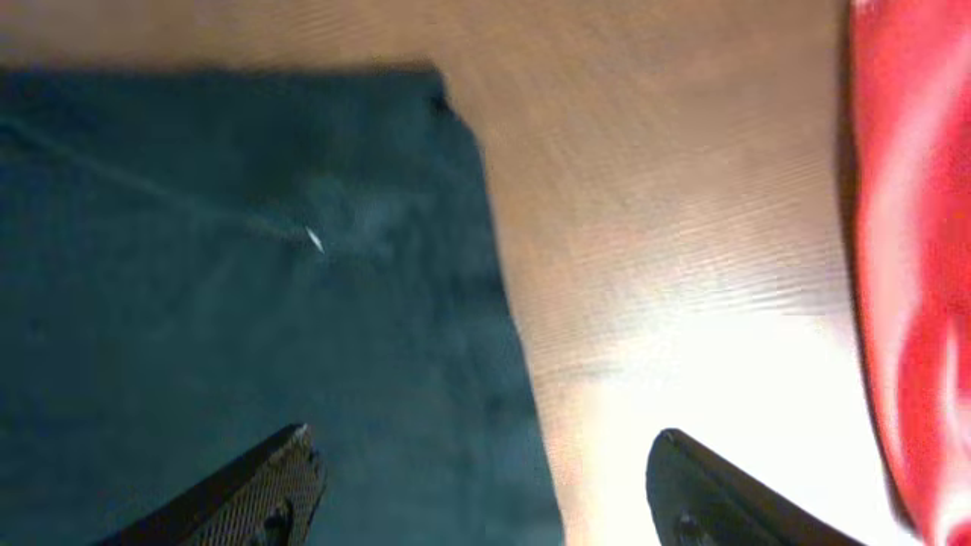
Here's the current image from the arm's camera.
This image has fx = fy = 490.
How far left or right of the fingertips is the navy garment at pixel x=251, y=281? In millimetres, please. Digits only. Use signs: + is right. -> -115
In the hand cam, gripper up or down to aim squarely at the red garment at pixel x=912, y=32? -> up
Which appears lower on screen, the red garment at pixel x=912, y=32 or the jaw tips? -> the jaw tips
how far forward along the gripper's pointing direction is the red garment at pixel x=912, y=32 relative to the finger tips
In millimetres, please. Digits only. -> 162
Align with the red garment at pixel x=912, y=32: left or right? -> right
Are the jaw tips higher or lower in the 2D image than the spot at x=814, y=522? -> higher
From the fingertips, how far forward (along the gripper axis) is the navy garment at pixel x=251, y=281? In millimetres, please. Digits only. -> 147
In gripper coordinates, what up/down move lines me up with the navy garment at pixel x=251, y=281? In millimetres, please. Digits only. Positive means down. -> 35
